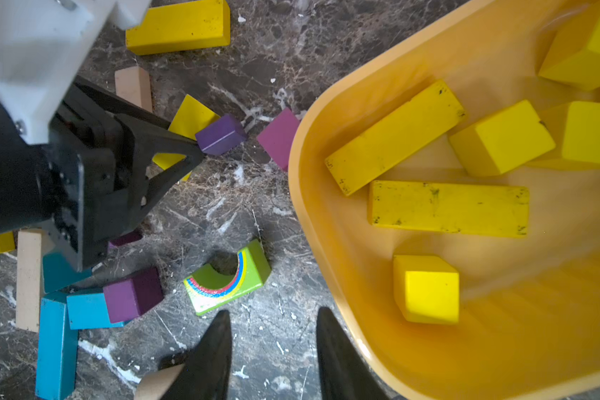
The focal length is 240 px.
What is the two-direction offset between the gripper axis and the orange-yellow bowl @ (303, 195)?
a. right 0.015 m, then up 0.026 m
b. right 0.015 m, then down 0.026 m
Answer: a
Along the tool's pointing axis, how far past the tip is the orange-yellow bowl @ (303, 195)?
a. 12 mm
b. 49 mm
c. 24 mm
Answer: b
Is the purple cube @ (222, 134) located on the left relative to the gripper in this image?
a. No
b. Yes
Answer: b
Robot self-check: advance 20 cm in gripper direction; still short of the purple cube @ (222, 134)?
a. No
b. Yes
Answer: a
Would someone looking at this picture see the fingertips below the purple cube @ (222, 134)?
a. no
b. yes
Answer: b
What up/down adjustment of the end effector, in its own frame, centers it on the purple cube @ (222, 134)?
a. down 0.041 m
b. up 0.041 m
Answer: b
